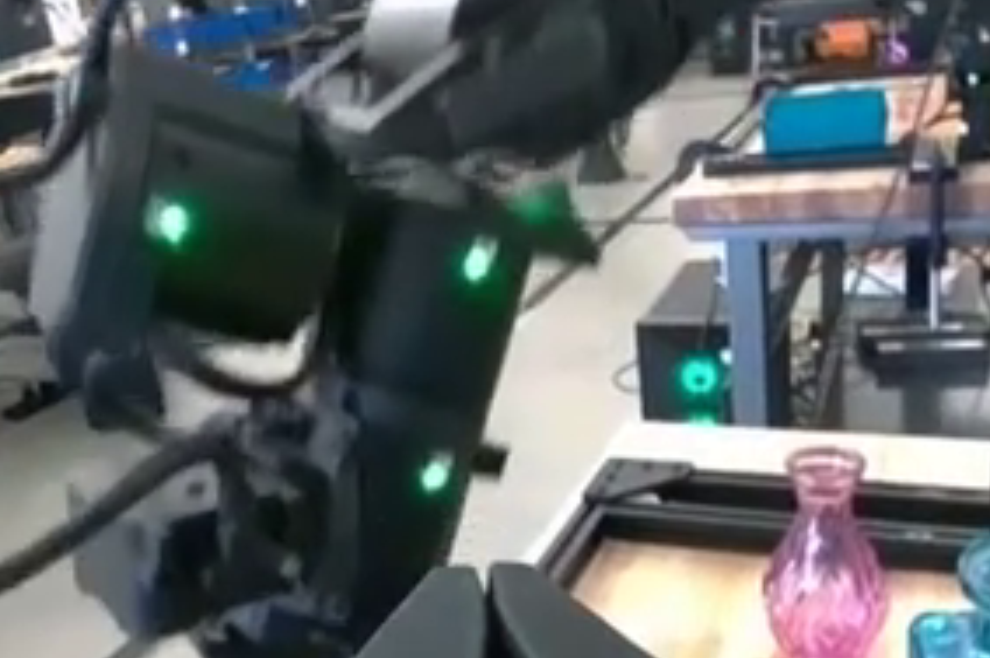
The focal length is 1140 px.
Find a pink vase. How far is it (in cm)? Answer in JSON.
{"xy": [820, 582], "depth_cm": 55.7}
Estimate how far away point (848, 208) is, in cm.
155.1
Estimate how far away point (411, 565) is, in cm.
30.8
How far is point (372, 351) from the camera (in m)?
0.30
